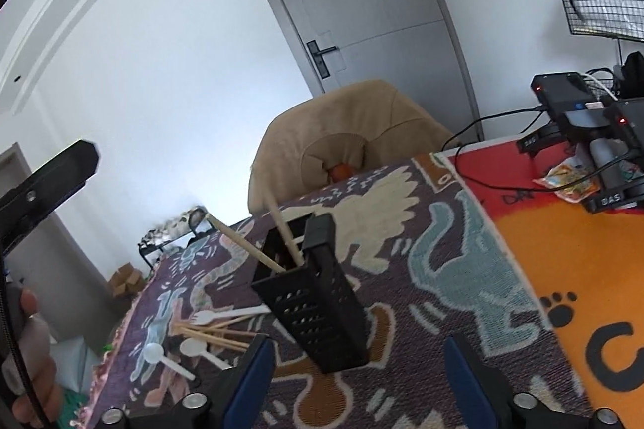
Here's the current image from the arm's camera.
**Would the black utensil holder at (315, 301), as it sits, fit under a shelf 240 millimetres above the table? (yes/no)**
Yes.

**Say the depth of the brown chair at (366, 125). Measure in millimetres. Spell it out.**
Six hundred sixty-seven millimetres.

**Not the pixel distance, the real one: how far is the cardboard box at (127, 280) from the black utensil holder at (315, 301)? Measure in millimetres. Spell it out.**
Two thousand eight hundred seven millimetres.

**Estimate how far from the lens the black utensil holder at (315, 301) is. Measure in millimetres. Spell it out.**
Two hundred thirteen millimetres.

